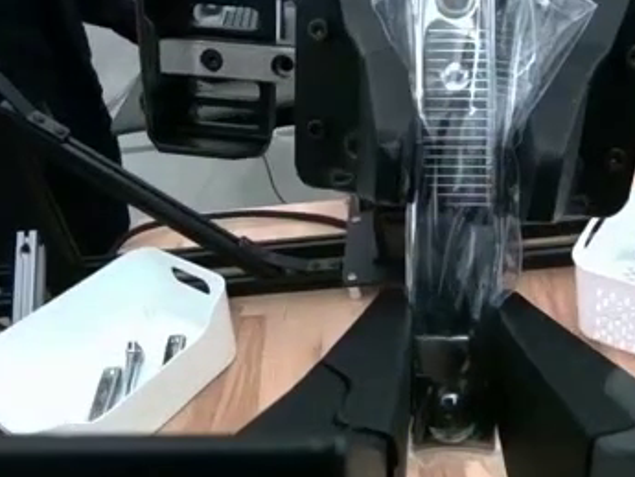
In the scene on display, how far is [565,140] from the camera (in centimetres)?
8.2

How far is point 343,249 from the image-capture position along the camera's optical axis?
670 millimetres

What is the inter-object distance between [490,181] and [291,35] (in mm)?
99

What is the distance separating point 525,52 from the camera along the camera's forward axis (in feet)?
0.28

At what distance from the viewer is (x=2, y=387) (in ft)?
1.77

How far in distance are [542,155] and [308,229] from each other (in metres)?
0.66

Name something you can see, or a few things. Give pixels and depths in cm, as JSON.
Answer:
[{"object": "wrapped tube", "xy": [450, 255], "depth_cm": 8.8}]

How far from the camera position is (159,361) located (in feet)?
1.94

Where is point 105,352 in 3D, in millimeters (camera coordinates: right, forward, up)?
(-197, 600, -107)

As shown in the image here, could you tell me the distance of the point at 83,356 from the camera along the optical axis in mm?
590

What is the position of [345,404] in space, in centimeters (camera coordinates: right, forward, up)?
(0.3, 6.6, -1.8)

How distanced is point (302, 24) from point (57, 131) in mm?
489

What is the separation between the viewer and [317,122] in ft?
0.49

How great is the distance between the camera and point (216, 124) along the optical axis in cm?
17.9

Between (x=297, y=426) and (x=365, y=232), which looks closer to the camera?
(x=297, y=426)

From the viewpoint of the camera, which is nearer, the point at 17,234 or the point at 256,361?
the point at 256,361

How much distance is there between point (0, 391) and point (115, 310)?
113 millimetres

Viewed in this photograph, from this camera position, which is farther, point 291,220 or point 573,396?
point 291,220
